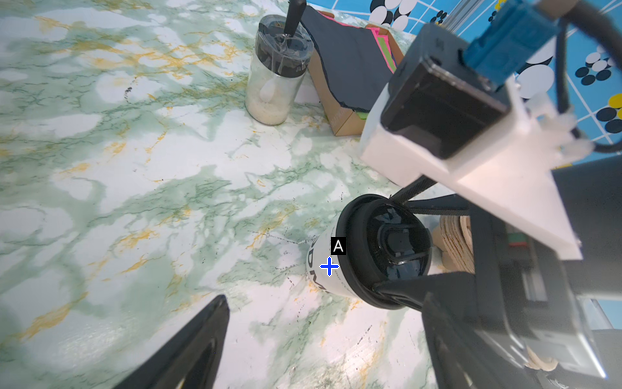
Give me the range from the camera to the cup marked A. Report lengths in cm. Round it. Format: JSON {"value_cm": 19}
